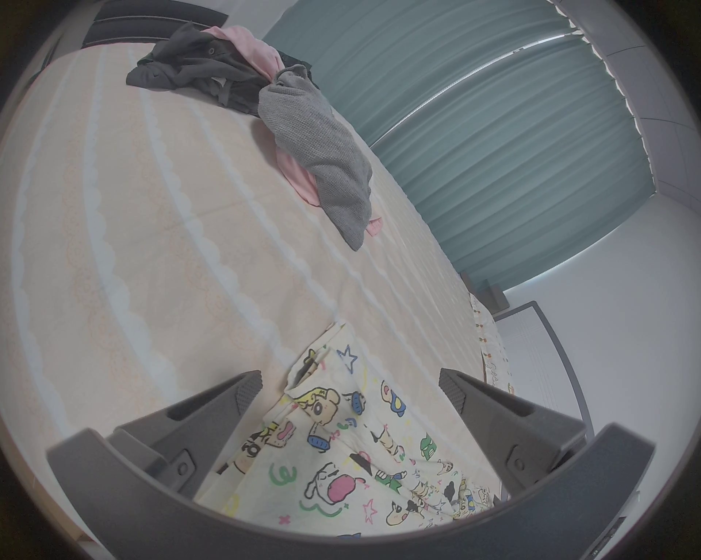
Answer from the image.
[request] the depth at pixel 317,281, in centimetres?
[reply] 20.9 centimetres.
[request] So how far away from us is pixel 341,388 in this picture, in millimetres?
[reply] 129 millimetres.
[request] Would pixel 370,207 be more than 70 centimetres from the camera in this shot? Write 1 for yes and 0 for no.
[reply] 0
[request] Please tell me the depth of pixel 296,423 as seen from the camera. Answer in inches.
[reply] 4.3 inches.
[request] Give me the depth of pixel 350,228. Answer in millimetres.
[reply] 291 millimetres.
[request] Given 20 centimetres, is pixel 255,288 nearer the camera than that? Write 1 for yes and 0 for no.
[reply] 1
